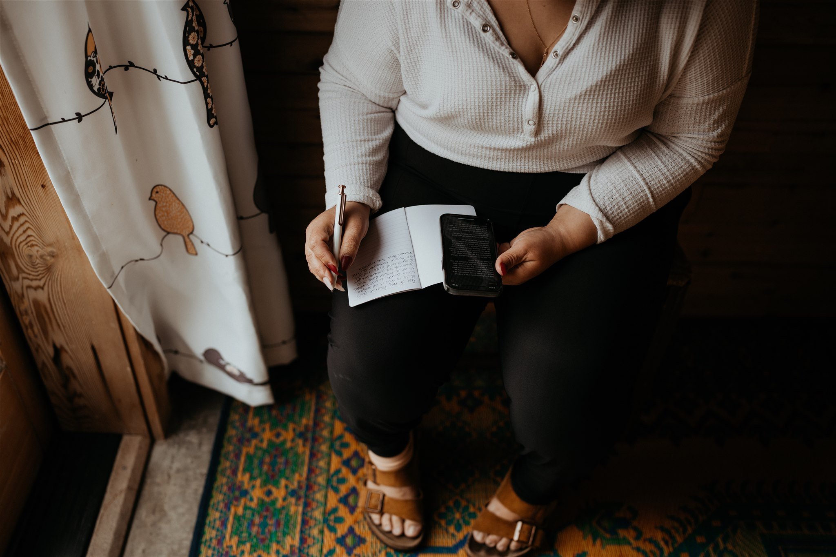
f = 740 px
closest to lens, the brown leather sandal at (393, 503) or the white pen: The white pen
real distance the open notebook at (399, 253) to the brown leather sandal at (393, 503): 50.9 cm
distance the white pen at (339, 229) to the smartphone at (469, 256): 19.7 cm
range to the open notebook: 113.9 cm
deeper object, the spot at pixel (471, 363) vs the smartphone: The spot at pixel (471, 363)
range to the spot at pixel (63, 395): 139.2 cm
